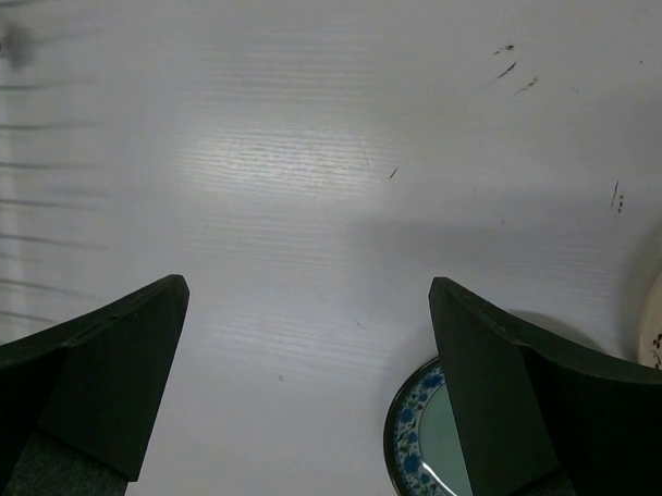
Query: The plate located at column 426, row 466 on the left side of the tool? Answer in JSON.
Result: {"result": false}
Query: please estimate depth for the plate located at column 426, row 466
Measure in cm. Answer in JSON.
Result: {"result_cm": 27.1}
